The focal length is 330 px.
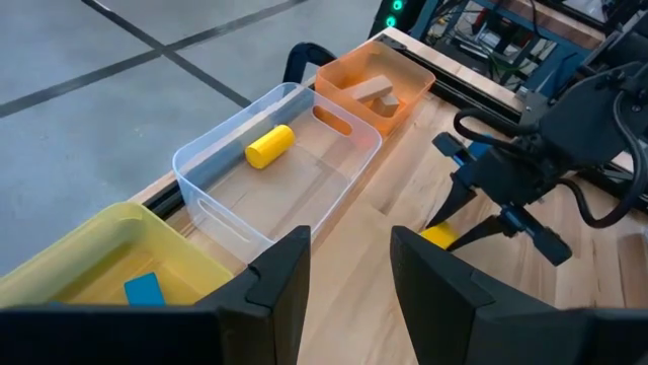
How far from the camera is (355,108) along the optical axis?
440 mm

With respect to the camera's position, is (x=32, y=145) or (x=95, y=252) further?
(x=32, y=145)

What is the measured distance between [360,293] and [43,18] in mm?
2461

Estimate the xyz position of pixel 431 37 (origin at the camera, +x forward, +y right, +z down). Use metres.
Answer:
(2.334, 0.756, -1.063)

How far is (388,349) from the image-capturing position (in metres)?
0.308

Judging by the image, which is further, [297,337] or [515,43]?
[515,43]

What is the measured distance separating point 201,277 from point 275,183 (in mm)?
150

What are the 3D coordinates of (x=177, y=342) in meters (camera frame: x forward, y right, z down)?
(0.035, -0.016, 0.017)

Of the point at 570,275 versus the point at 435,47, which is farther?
the point at 435,47

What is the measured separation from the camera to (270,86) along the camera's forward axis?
1.992 metres

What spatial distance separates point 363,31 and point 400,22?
53.5 cm

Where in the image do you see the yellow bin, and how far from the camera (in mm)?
[82,252], 257 mm

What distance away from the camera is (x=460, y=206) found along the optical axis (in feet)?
1.206

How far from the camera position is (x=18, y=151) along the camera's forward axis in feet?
4.224

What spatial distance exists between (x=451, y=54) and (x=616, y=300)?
6.845 feet

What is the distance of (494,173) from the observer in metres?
0.318

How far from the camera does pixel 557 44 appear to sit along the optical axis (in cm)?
142.6

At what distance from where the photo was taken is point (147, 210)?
0.262 m
